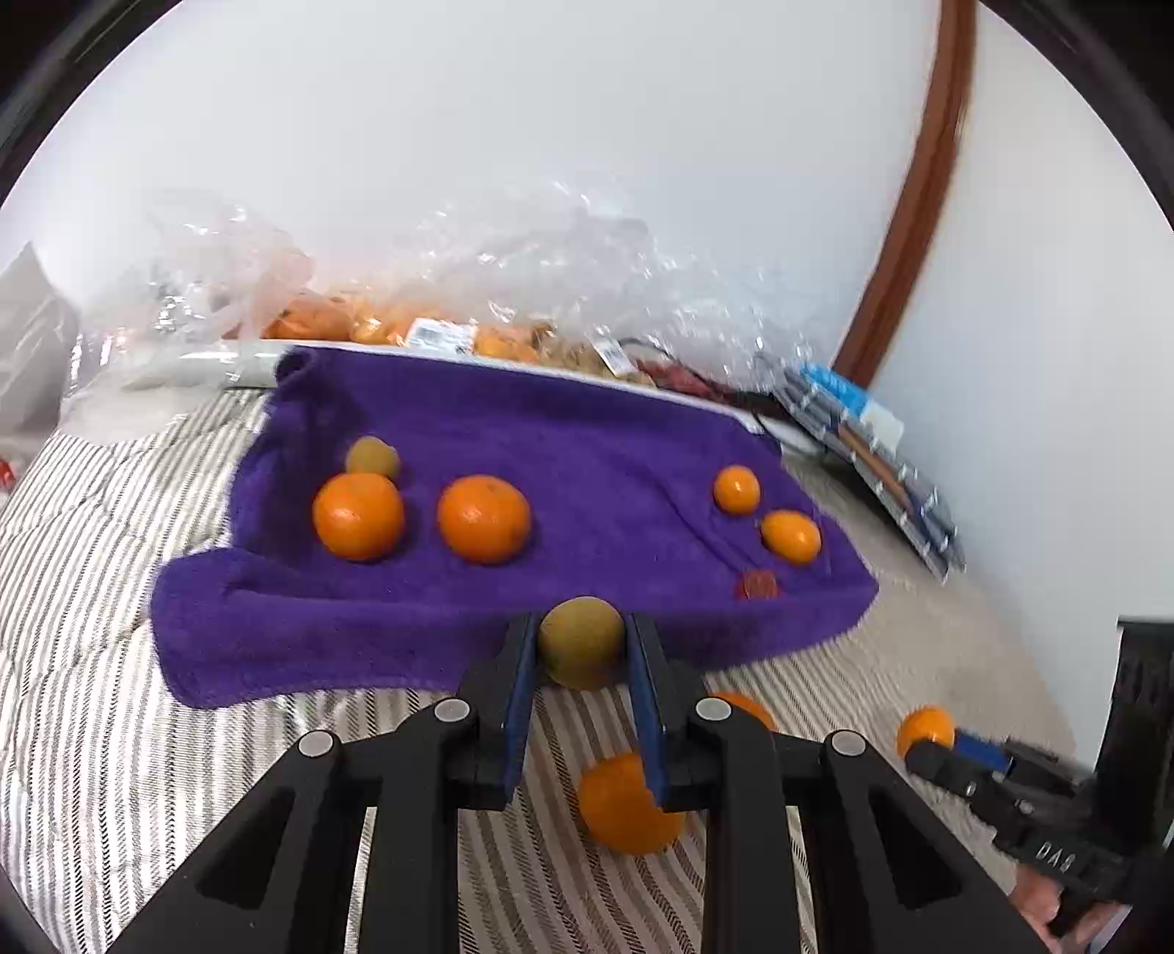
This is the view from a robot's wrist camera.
How much jaw opening does the large round orange at (x=483, y=514) require?
A) 4.1 cm
B) 2.3 cm
=> A
How far off is the purple towel from whoever took this picture?
A) 29.6 cm
B) 57.5 cm
=> A
distance camera the large round orange at (x=483, y=514)
A) 10.0 cm
B) 5.3 cm
C) 18.6 cm
=> C
From where this photo was taken, how far away is the bright orange at (x=617, y=806)?
A) 11.2 cm
B) 5.3 cm
C) 2.5 cm
=> A
From the large round orange at (x=483, y=514), how far is the bright orange at (x=617, y=806)?
A) 29.8 cm
B) 19.2 cm
C) 12.4 cm
D) 46.1 cm
=> C
